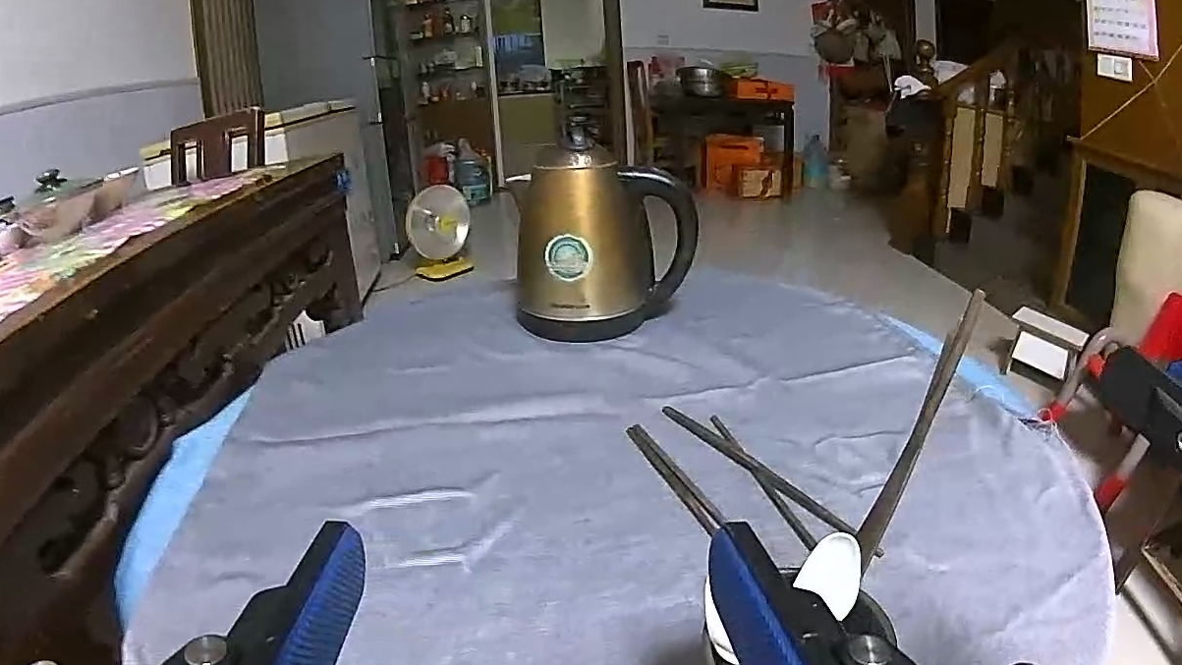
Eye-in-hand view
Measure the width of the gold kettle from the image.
Around 20.8 cm

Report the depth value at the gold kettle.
Around 64.8 cm

